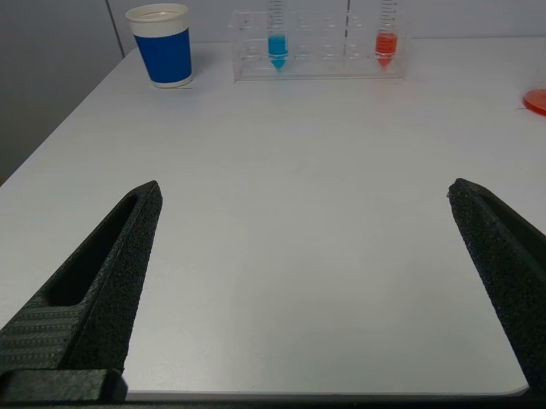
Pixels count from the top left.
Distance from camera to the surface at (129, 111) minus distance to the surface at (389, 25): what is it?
Depth difference is -4.7 in.
